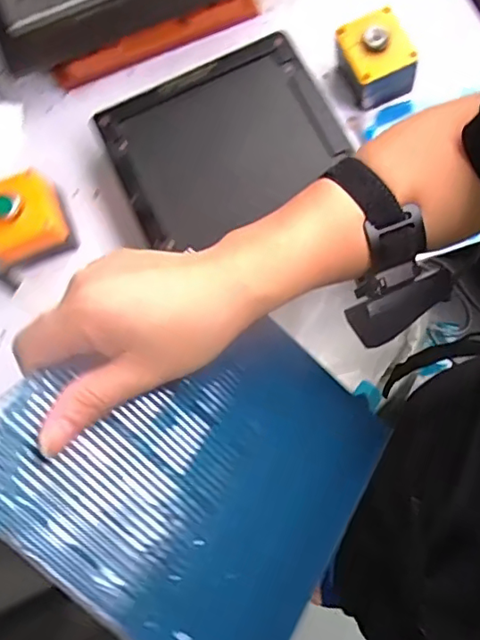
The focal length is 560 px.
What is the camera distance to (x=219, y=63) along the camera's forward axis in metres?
0.61

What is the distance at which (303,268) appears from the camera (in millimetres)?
307

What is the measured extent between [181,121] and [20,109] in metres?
0.22

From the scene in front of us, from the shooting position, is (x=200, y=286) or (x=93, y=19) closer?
(x=200, y=286)

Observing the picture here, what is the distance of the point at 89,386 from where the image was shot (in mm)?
287

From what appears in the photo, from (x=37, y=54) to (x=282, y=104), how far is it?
284 mm

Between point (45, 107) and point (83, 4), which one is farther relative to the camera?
point (45, 107)

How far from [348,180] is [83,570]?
27.3cm

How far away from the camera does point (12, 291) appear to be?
665 mm

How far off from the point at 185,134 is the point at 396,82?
0.24 meters

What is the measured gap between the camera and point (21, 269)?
66.5 centimetres

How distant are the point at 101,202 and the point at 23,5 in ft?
0.70

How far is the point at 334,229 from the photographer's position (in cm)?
31.0

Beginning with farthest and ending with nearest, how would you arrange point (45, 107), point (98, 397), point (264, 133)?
point (45, 107), point (264, 133), point (98, 397)

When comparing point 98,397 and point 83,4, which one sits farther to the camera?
point 83,4

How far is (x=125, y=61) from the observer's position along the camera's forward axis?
2.278 ft

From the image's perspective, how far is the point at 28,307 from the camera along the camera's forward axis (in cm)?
66.7

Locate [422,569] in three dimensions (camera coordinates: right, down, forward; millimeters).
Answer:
(107, 142, 318)

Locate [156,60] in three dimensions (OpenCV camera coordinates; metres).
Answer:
(-0.096, -0.320, 0.701)

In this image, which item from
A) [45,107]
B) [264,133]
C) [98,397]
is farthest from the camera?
[45,107]

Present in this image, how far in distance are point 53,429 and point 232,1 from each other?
22.27 inches

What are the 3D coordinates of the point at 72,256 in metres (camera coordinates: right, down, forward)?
(-0.177, -0.074, 0.664)

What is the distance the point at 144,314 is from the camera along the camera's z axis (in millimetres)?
278
